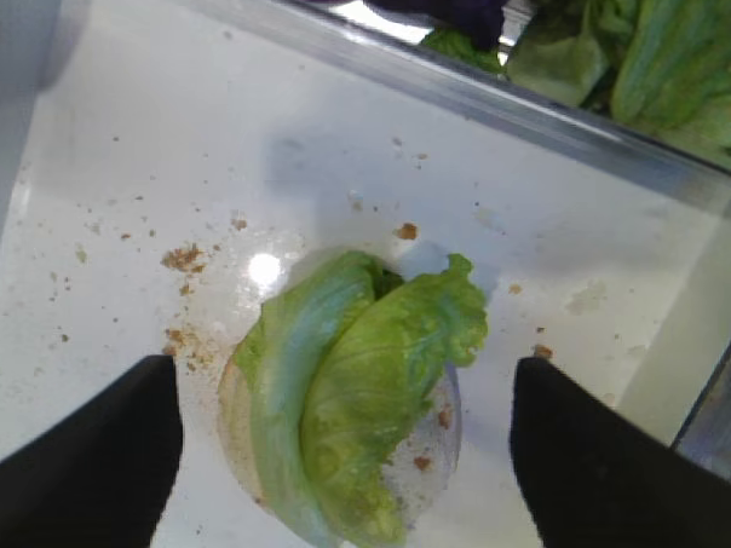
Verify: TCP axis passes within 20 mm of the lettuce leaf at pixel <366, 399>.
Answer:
nope
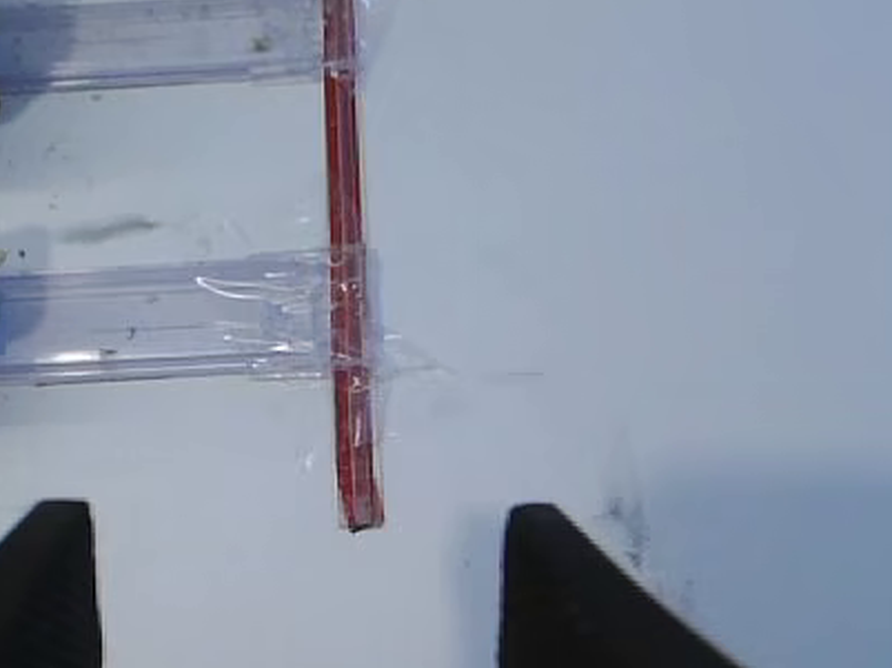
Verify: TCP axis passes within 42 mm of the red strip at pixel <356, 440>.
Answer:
nope
